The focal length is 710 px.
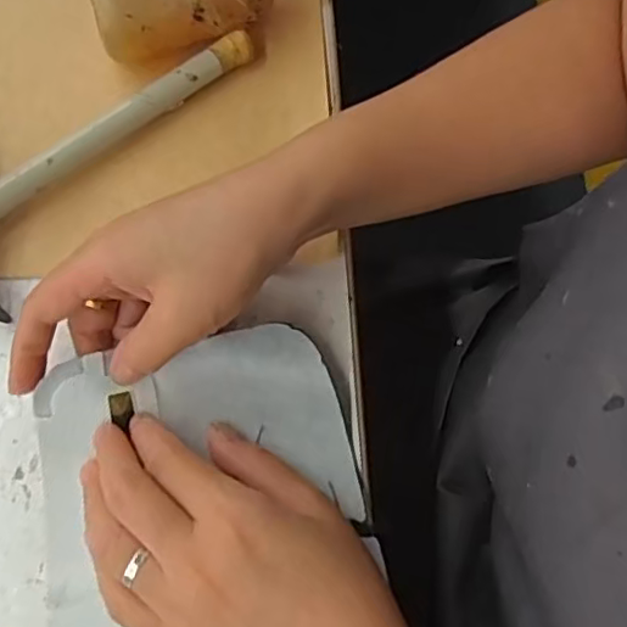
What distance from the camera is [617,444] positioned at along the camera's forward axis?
20.5cm

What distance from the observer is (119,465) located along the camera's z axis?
27.4 centimetres

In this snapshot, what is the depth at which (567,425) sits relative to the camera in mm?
227

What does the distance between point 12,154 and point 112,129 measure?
0.06 metres

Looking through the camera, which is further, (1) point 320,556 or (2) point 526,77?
(2) point 526,77

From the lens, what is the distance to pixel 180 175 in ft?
1.16

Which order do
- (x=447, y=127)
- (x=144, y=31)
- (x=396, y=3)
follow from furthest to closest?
(x=396, y=3)
(x=144, y=31)
(x=447, y=127)

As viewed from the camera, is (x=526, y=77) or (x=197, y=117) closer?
(x=526, y=77)

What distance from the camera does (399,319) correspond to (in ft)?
1.64

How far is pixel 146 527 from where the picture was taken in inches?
10.36

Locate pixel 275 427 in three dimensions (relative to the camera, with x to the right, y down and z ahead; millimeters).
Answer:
(-17, 48, 314)

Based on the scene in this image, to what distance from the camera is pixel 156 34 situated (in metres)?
0.34

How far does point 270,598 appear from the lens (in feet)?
0.82

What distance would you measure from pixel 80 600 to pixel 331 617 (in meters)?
0.11

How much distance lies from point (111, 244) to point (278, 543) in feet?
0.41

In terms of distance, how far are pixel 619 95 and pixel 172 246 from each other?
0.677 ft

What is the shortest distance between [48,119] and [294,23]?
0.15m

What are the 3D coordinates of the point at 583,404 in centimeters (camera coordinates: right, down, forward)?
(8.1, 2.6, 22.2)

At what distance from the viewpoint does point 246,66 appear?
373 millimetres

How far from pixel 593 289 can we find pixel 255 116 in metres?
0.20

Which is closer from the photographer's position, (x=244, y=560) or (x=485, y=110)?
(x=244, y=560)

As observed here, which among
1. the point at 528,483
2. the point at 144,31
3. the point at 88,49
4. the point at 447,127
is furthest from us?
the point at 88,49

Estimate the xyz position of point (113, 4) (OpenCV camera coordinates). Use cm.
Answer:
(-9.7, -14.9, 32.1)
